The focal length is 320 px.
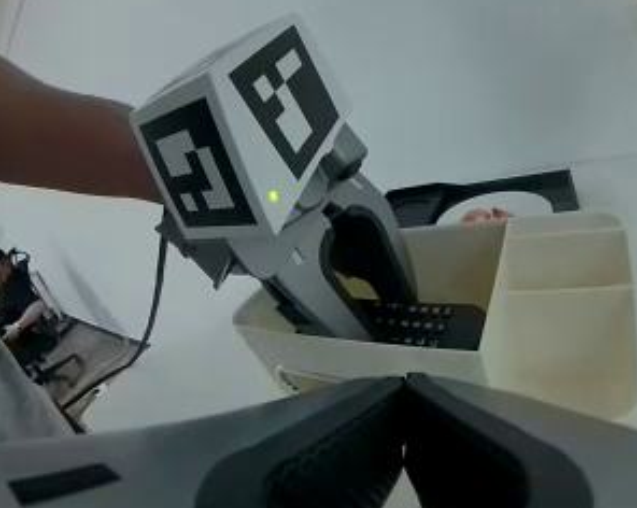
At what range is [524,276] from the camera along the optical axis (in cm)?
17.3

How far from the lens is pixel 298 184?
140 millimetres

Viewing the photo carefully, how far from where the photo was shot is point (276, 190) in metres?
0.131

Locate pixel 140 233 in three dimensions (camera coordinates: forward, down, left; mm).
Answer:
(1343, -70, 741)

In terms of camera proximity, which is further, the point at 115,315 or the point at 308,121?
the point at 115,315

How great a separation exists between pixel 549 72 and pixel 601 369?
476mm

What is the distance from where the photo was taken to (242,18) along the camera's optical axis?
0.616m

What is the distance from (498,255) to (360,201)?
10.6 centimetres

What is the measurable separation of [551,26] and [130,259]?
1780 millimetres

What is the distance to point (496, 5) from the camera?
37.0 cm

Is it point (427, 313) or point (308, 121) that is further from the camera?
point (427, 313)

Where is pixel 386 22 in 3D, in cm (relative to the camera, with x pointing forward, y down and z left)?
(47.7, -40.5, -10.1)

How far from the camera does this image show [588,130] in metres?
0.392

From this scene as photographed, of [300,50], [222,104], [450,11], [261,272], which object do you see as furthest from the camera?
[450,11]

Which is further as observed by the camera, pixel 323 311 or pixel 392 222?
pixel 392 222

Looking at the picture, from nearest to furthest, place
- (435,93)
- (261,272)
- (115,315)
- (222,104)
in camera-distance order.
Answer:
(222,104)
(261,272)
(435,93)
(115,315)

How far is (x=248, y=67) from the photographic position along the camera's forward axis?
11.5 cm

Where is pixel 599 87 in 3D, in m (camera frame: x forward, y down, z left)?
(0.348, -0.263, -0.437)

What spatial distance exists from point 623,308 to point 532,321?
0.052 metres

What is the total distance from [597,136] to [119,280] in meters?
2.164

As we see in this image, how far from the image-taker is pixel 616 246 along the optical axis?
0.130 meters

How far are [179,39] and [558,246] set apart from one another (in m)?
0.944

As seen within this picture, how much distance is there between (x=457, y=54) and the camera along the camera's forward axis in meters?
0.446
